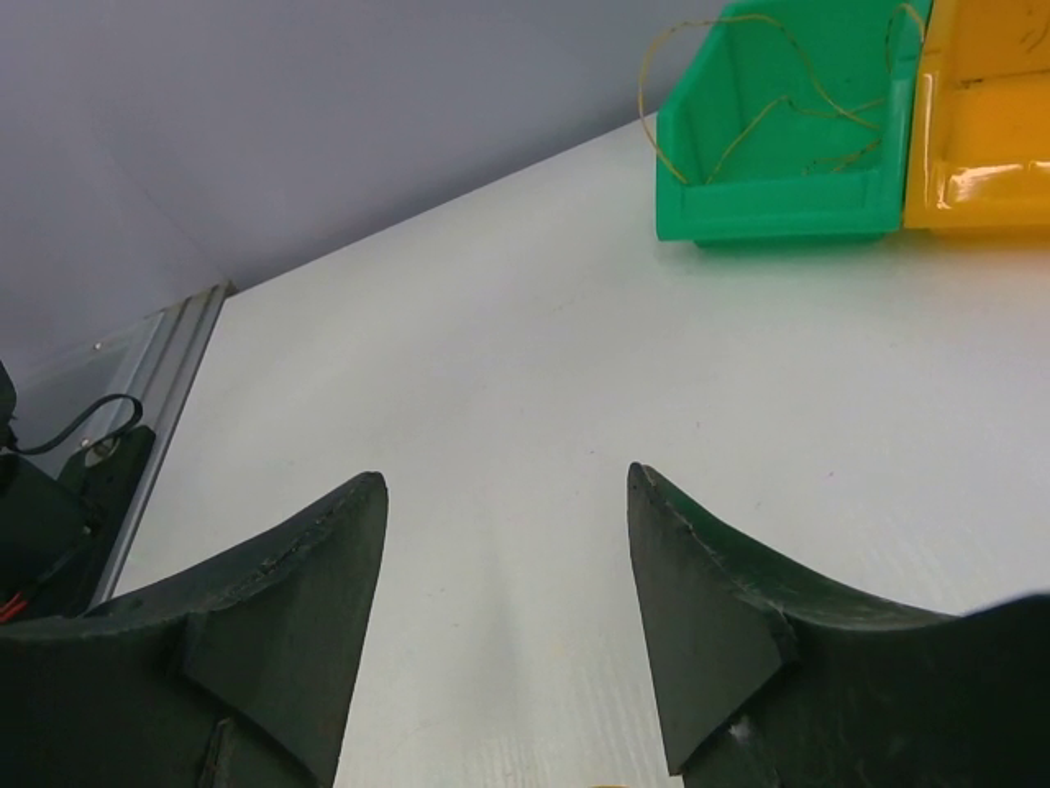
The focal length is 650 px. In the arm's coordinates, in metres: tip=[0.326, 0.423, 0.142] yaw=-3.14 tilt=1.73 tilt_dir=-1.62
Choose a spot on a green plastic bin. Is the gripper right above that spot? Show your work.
Green plastic bin: pixel (771, 192)
Where the gripper would land: (623, 703)
Error right in the image ≈ 0.114 m
Error up in the image ≈ 0.214 m
Image right, in the arm's axes = (cos(yaw), sin(yaw)) = (cos(-3.14), sin(-3.14)) = (-1.000, -0.002)
Image up, in the arm's axes = (-sin(yaw), cos(yaw)) = (0.002, -1.000)
Move = error right × image right + error up × image up = 0.114 × (-1.000, -0.002) + 0.214 × (0.002, -1.000) = (-0.114, -0.214) m
New position = tip + move = (0.326, 0.423) + (-0.114, -0.214) = (0.212, 0.209) m
Length of the move = √((-0.114)² + (-0.214)²) = 0.242 m
Lined up (within 0.02 m)? 0.242 ≥ 0.02, so no
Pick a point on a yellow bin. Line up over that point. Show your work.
Yellow bin: pixel (978, 164)
Where the gripper would land: (623, 703)
Error right in the image ≈ 0.194 m
Error up in the image ≈ 0.179 m
Image right, in the arm's axes = (cos(yaw), sin(yaw)) = (cos(-3.14), sin(-3.14)) = (-1.000, -0.002)
Image up, in the arm's axes = (-sin(yaw), cos(yaw)) = (0.002, -1.000)
Move = error right × image right + error up × image up = 0.194 × (-1.000, -0.002) + 0.179 × (0.002, -1.000) = (-0.194, -0.179) m
New position = tip + move = (0.326, 0.423) + (-0.194, -0.179) = (0.132, 0.244) m
Length of the move = √((-0.194)² + (-0.179)²) = 0.264 m
Already lined up (within 0.02 m)? 0.264 ≥ 0.02, so no
